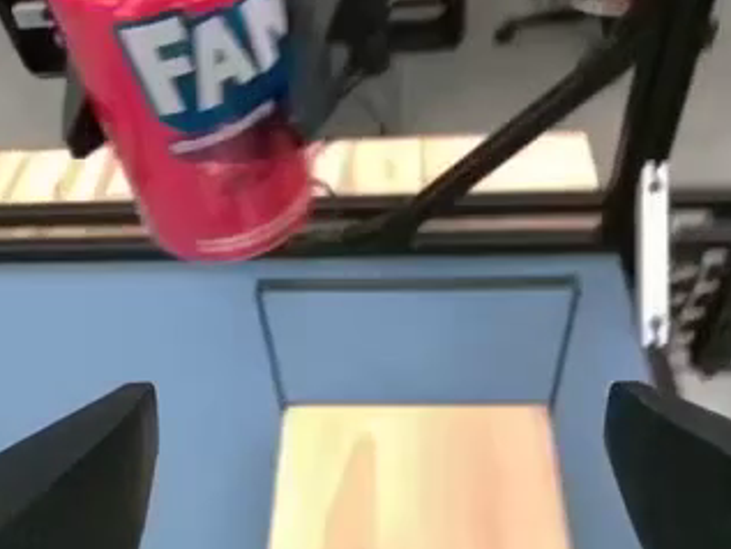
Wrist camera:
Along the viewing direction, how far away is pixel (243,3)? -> Approximately 20.0 centimeters.
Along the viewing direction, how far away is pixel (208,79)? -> Approximately 20.7 centimeters.
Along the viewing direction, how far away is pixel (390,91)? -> Approximately 233.1 centimeters.
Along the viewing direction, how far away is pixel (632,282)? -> Approximately 72.1 centimeters.
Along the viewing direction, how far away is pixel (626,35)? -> Approximately 56.8 centimeters.
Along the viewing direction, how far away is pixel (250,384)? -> Approximately 66.4 centimeters.
